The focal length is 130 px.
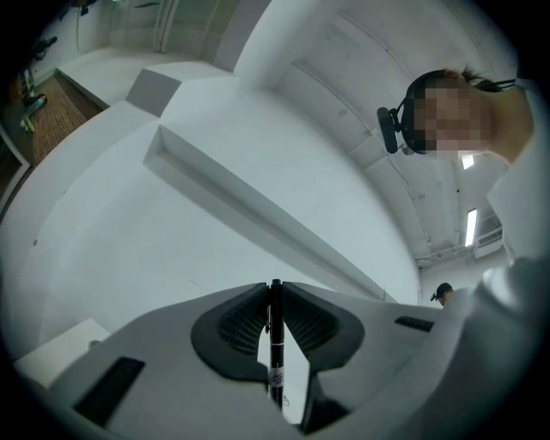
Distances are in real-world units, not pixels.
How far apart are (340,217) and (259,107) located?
3.631ft

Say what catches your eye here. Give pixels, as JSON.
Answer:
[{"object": "black pen", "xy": [276, 356]}]

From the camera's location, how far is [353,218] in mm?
939

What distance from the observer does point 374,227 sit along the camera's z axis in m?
1.138

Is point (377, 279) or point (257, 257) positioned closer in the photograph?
point (257, 257)

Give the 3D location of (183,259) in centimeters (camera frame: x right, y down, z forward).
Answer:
(-36.7, 16.0, 45.7)

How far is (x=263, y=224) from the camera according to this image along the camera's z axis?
2.307ft

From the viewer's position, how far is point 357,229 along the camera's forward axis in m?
0.903

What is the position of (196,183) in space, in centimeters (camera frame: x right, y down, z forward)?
(-39.4, -18.6, 59.4)

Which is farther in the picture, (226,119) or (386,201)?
(386,201)

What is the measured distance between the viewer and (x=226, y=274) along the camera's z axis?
52.0 centimetres

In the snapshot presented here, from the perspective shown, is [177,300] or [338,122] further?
[338,122]

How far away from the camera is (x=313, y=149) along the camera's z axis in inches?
40.94

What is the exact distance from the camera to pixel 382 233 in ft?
4.092

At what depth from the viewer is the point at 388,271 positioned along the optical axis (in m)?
1.037

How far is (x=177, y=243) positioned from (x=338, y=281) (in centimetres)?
99.9

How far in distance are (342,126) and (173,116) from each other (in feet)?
6.170

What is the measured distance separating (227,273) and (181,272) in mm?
189
